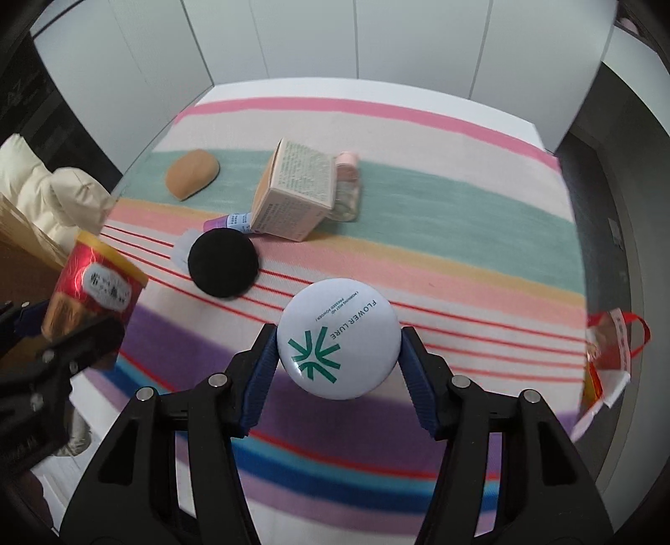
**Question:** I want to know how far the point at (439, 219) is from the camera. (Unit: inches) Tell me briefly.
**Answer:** The depth of the point at (439, 219) is 7.9 in.

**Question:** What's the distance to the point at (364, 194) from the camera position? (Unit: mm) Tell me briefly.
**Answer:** In this image, the depth of the point at (364, 194) is roughly 216 mm.

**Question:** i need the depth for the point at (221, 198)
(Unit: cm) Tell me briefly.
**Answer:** The point at (221, 198) sits 22.8 cm from the camera.

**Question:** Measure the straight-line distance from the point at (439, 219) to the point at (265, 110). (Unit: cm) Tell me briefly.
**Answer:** The 3D distance between the point at (439, 219) and the point at (265, 110) comes to 25.7 cm.

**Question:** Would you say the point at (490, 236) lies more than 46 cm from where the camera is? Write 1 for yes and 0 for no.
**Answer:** 0

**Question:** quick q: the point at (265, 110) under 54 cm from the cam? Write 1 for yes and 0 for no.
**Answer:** 1

